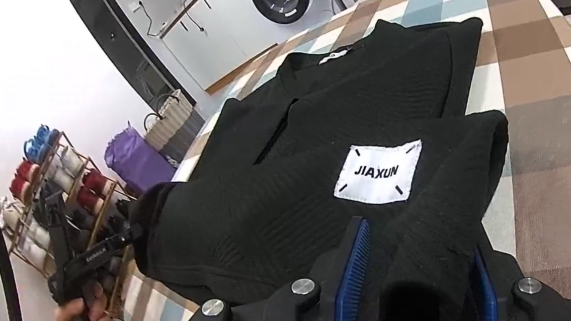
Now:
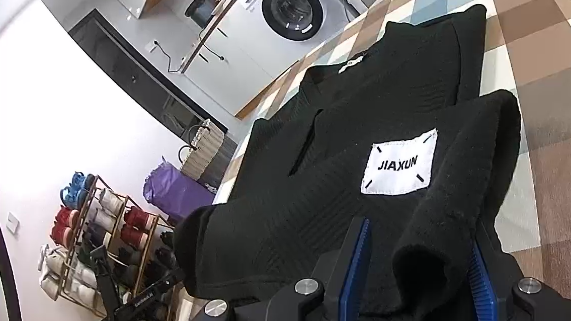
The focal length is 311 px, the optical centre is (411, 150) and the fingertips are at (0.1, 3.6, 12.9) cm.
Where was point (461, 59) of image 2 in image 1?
[452, 70]
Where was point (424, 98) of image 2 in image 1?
[408, 105]
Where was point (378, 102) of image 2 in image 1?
[357, 100]
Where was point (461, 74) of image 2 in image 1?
[450, 86]
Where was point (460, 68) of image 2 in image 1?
[450, 80]
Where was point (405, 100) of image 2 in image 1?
[387, 102]
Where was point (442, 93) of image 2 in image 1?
[429, 103]
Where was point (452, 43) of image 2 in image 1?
[444, 52]
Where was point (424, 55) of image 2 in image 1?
[412, 59]
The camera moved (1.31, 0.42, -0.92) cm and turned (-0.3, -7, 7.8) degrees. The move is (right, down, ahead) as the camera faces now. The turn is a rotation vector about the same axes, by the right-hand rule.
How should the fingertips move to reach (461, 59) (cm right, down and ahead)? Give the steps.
Match in image 1: (452, 70)
Lens distortion: too large to triangulate
Depth ≈ 27.5 cm
Right of the camera ≈ 4.6 cm
Down from the camera ≈ -8.4 cm
Offset = (right, down, depth) - fingertips = (4.6, -8.4, 27.5) - (0.1, 3.6, 12.9) = (4.5, -12.0, 14.6) cm
Would the fingertips close on that exact spot? no
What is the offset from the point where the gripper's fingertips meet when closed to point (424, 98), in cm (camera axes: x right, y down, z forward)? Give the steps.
Match in image 1: (408, 105)
Lens distortion: small
With the camera's turn undone = (408, 105) rotated by (0.3, 7, -7.8) degrees = (440, 101)
Disparity in x = 440 - 424 = 16 px
Pixels from centre = 440 - 411 = 29 px
Depth = (focal length × move right - pixels from centre × move ahead) / disparity = (311 × 1.31 - 29 × (-0.92)) / 16 = (407.41 - (-26.68)) / 16 = 434.09 / 16 = 27.1 cm
Right of the camera = (x - centre x) × depth / focal length = (424 - 411) × 27.1 / 311 = 1.1 cm
Down from the camera = (y - centre y) × depth / focal length = (98 - 150) × 27.1 / 311 = -4.5 cm
Offset = (right, down, depth) - fingertips = (1.1, -4.5, 27.1) - (0.1, 3.6, 12.9) = (1.0, -8.1, 14.2) cm
Would the fingertips close on that exact spot? no
